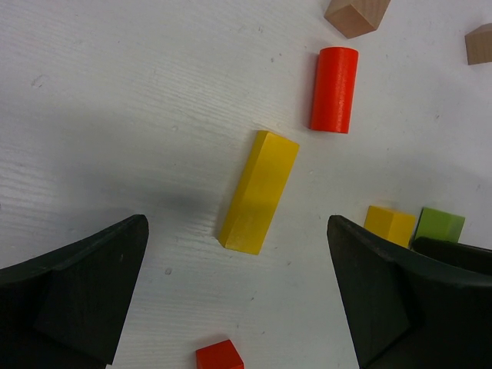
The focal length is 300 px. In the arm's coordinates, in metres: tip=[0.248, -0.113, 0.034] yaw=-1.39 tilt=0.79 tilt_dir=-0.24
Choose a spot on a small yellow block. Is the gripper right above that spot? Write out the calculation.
Small yellow block: pixel (393, 226)
Where the gripper would land: (211, 218)
Gap right in the image ≈ 0.134 m
Gap up in the image ≈ -0.013 m
Image right, in the arm's axes = (cos(yaw), sin(yaw)) = (cos(-1.39), sin(-1.39)) = (0.180, -0.984)
Image up, in the arm's axes = (-sin(yaw), cos(yaw)) = (0.984, 0.180)
Move = gap right · image right + gap up · image up = 0.134 · (0.180, -0.984) + (-0.013) · (0.984, 0.180) = (0.011, -0.134) m
Goal = tip + move = (0.248, -0.113) + (0.011, -0.134) = (0.259, -0.247) m
Distance to move = √(0.011² + (-0.134)²) = 0.134 m
Lined up (within 0.02 m)? 0.134 ≥ 0.02, so no
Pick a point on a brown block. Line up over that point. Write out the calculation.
Brown block: pixel (356, 18)
Where the gripper would land: (211, 218)
Gap right in the image ≈ 0.083 m
Gap up in the image ≈ 0.121 m
Image right, in the arm's axes = (cos(yaw), sin(yaw)) = (cos(-1.39), sin(-1.39)) = (0.180, -0.984)
Image up, in the arm's axes = (-sin(yaw), cos(yaw)) = (0.984, 0.180)
Move = gap right · image right + gap up · image up = 0.083 · (0.180, -0.984) + 0.121 · (0.984, 0.180) = (0.134, -0.060) m
Goal = tip + move = (0.248, -0.113) + (0.134, -0.060) = (0.382, -0.173) m
Distance to move = √(0.134² + (-0.060)²) = 0.147 m
Lined up before moving (within 0.02 m)? 0.147 ≥ 0.02, so no
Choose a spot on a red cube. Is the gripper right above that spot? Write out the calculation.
Red cube: pixel (221, 355)
Where the gripper would land: (211, 218)
Gap right in the image ≈ 0.004 m
Gap up in the image ≈ -0.092 m
Image right, in the arm's axes = (cos(yaw), sin(yaw)) = (cos(-1.39), sin(-1.39)) = (0.180, -0.984)
Image up, in the arm's axes = (-sin(yaw), cos(yaw)) = (0.984, 0.180)
Move = gap right · image right + gap up · image up = 0.004 · (0.180, -0.984) + (-0.092) · (0.984, 0.180) = (-0.090, -0.020) m
Goal = tip + move = (0.248, -0.113) + (-0.090, -0.020) = (0.158, -0.133) m
Distance to move = √((-0.090)² + (-0.020)²) = 0.092 m
Lined up (within 0.02 m)? 0.092 ≥ 0.02, so no
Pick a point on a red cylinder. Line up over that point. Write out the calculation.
Red cylinder: pixel (337, 61)
Where the gripper would land: (211, 218)
Gap right in the image ≈ 0.072 m
Gap up in the image ≈ 0.096 m
Image right, in the arm's axes = (cos(yaw), sin(yaw)) = (cos(-1.39), sin(-1.39)) = (0.180, -0.984)
Image up, in the arm's axes = (-sin(yaw), cos(yaw)) = (0.984, 0.180)
Move = gap right · image right + gap up · image up = 0.072 · (0.180, -0.984) + 0.096 · (0.984, 0.180) = (0.107, -0.054) m
Goal = tip + move = (0.248, -0.113) + (0.107, -0.054) = (0.355, -0.167) m
Distance to move = √(0.107² + (-0.054)²) = 0.120 m
Lined up before moving (within 0.02 m)? 0.120 ≥ 0.02, so no
